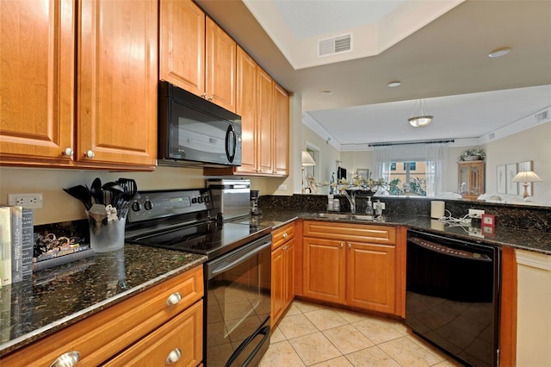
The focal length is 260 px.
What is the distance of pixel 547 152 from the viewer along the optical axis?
4.72m

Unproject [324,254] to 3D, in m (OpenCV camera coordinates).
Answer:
(0.47, 0.69, 2.46)

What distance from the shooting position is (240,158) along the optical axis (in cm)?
201

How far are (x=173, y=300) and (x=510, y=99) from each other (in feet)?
19.5

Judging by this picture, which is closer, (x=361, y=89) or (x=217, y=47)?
(x=217, y=47)

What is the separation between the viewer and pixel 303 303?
261 centimetres

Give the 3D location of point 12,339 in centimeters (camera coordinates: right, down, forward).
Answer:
(-58, 34, 56)

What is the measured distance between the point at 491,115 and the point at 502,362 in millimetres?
5763

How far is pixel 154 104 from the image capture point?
1.29 m

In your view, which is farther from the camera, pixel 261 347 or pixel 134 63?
pixel 261 347

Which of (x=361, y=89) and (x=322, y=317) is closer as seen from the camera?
(x=322, y=317)

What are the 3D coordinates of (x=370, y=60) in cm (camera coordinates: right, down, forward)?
(81, -104, 216)

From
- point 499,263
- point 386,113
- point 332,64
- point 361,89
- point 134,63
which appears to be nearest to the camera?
point 134,63

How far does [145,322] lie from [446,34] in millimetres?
2385

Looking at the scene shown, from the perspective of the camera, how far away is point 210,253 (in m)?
1.21

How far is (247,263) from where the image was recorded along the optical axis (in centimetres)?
156

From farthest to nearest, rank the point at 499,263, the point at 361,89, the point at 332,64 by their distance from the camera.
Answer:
1. the point at 361,89
2. the point at 332,64
3. the point at 499,263

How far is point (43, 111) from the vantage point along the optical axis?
0.86 meters

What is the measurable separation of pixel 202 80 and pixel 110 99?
2.24 feet

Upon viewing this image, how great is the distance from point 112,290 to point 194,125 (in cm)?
96

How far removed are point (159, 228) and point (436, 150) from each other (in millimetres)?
9155

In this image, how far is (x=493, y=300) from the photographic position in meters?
1.59

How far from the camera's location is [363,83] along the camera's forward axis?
8.77 feet
